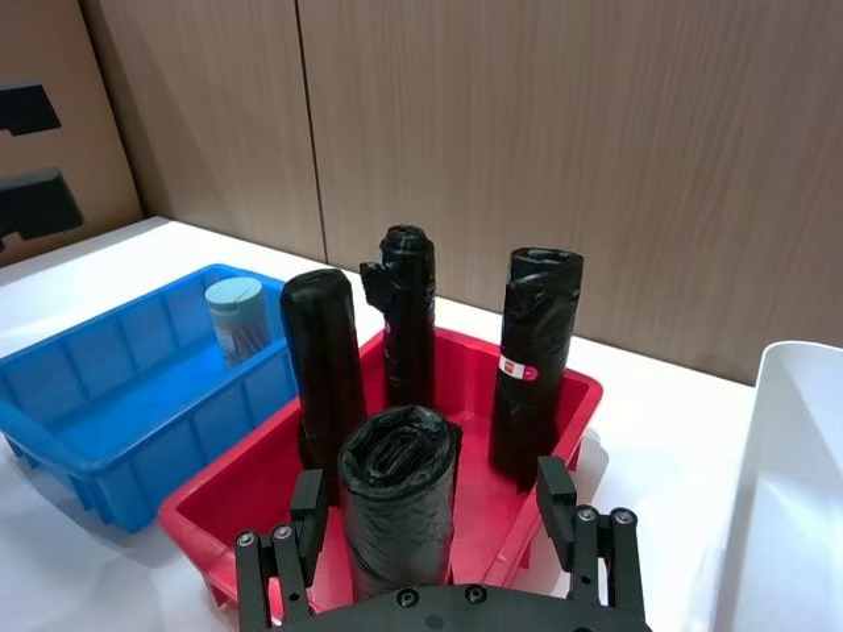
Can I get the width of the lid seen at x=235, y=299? 4.7 centimeters or so.
